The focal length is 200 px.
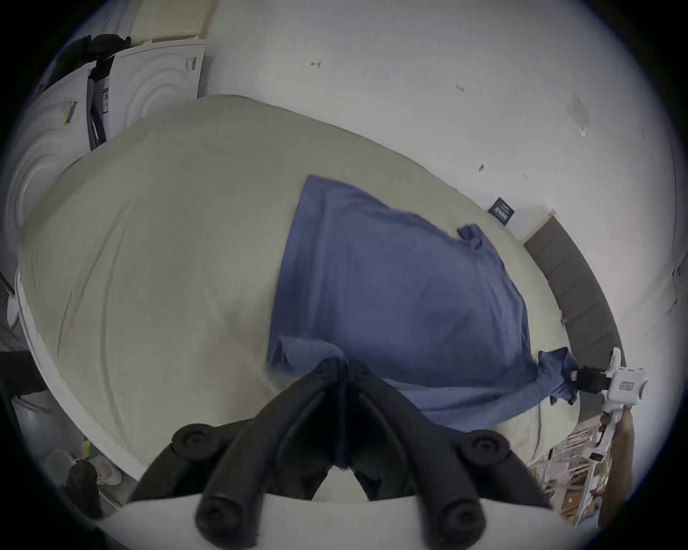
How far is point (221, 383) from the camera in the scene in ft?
0.519

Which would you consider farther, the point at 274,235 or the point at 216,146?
the point at 216,146

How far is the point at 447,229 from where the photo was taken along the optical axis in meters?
0.521

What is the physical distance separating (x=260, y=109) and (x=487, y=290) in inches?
40.88

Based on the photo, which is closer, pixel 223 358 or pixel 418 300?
pixel 223 358

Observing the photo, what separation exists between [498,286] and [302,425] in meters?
0.588

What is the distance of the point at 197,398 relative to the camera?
14.0 cm

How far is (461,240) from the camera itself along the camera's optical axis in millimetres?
499

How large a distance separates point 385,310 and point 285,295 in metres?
0.136

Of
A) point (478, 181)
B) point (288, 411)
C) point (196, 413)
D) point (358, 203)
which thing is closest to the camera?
point (288, 411)

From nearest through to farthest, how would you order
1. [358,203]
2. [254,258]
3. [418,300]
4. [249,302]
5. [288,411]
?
[288,411] < [249,302] < [254,258] < [418,300] < [358,203]

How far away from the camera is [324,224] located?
323 mm

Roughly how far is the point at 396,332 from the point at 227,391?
218 mm

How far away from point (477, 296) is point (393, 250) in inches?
9.01

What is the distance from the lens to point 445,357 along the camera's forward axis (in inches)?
10.80

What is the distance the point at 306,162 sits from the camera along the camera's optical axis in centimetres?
43.2

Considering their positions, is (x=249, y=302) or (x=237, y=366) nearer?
(x=237, y=366)

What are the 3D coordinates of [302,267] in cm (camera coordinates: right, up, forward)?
(-5.6, 1.1, 26.5)

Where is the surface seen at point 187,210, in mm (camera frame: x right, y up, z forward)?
(-240, 101, 242)

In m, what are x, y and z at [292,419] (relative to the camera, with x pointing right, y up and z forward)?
(-0.019, -0.052, 0.060)

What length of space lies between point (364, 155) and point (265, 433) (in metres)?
0.733

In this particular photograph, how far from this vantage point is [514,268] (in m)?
0.636

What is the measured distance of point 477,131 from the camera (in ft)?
2.306
